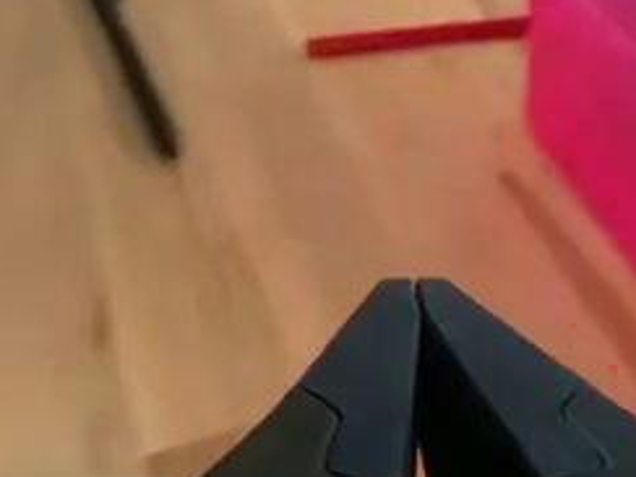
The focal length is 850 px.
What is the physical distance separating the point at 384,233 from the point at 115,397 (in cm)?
9.6

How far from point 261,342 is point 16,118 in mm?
130

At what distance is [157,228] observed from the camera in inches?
10.52

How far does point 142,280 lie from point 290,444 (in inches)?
7.67

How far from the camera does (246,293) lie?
252 millimetres

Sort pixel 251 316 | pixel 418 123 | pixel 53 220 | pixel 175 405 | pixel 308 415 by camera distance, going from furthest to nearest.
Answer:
pixel 418 123 → pixel 53 220 → pixel 251 316 → pixel 175 405 → pixel 308 415

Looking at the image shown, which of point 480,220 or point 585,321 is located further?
point 480,220

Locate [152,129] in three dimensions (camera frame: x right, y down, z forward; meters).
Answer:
(-0.057, -0.038, 0.293)

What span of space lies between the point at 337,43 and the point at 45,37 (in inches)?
4.57

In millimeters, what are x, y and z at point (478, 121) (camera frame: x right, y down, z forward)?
(60, -44, 310)

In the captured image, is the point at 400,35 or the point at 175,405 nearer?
the point at 175,405

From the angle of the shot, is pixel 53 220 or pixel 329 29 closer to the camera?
pixel 53 220

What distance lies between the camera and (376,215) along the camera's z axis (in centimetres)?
27.6

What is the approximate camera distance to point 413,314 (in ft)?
0.306

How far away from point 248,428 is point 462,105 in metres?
0.154

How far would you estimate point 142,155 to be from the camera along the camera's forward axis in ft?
0.952

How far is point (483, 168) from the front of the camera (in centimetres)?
29.3

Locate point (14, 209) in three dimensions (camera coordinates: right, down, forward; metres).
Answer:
(-0.096, -0.010, 0.269)

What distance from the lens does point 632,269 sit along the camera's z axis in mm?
265

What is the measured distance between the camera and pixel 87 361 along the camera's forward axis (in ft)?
0.768

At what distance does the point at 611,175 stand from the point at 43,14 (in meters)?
0.232

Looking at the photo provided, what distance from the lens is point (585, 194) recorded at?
28.1 cm

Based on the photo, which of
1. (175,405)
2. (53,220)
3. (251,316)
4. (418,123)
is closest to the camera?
(175,405)
